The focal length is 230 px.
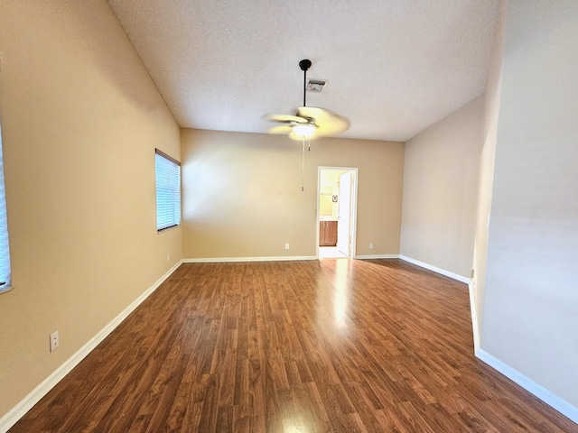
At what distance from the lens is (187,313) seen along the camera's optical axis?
2.62 m

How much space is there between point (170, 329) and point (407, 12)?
377 centimetres

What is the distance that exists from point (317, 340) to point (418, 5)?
10.4 feet

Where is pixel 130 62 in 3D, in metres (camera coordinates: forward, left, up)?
(2.52, 1.74, 1.69)

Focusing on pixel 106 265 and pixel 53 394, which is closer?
pixel 53 394

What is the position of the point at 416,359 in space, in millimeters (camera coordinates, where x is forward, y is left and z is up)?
(1874, -1043, -1169)

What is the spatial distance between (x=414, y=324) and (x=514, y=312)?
94 cm

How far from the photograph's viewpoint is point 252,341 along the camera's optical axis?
208 cm

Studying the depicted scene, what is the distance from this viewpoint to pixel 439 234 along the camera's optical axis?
4254 mm

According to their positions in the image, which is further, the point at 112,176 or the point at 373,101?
the point at 373,101

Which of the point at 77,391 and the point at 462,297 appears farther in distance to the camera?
the point at 462,297

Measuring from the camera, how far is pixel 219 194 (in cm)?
476

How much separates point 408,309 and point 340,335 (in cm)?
111

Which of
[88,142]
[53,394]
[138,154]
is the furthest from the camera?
[138,154]

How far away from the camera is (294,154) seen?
195 inches

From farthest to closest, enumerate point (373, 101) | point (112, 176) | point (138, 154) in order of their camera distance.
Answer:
point (373, 101), point (138, 154), point (112, 176)

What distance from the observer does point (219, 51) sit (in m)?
2.59

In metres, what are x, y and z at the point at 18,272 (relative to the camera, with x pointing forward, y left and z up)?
(1.31, 1.54, -0.32)

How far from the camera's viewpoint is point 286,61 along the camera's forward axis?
2.71m

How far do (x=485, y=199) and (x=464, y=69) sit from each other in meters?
1.77

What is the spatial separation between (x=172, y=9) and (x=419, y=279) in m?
4.82

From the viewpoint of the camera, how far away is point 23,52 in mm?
1329

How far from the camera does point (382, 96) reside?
3451mm
